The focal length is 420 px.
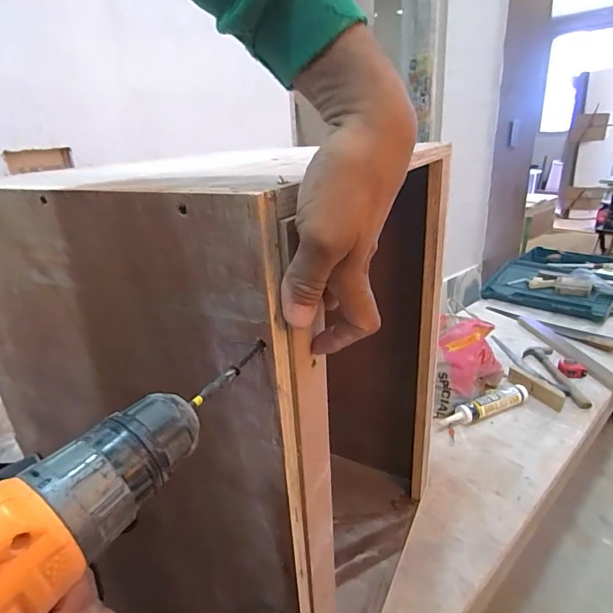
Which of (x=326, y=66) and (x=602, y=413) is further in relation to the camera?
(x=602, y=413)

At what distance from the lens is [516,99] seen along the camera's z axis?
1.773 meters

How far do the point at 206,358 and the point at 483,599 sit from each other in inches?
29.18

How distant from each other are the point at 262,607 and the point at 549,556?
124.3 cm

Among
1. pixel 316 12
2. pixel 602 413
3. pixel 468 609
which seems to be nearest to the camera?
pixel 316 12

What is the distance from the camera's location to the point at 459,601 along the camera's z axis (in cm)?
68.8

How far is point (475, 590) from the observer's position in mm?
702

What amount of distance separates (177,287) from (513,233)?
7.574ft

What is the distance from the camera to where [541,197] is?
230.8 cm

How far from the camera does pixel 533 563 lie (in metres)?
1.274

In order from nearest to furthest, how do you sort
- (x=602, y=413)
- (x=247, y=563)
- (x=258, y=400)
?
(x=258, y=400)
(x=247, y=563)
(x=602, y=413)

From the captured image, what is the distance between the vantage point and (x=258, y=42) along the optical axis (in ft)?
0.819

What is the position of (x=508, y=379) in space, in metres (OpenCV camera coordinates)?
(0.576, 0.208, 1.209)

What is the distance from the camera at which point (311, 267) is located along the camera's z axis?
9.83 inches

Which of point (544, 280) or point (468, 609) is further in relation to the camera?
point (544, 280)

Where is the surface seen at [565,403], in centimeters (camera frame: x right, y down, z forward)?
(66.5, 24.8, 109.1)

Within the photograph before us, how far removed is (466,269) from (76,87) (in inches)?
62.96

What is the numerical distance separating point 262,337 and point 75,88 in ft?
2.866

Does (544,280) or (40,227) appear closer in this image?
(40,227)

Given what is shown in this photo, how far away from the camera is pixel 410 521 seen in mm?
819

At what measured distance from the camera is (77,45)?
82.5cm

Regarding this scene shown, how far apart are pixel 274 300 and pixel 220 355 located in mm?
61

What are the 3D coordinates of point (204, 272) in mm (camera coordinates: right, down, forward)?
(-67, -22, 279)
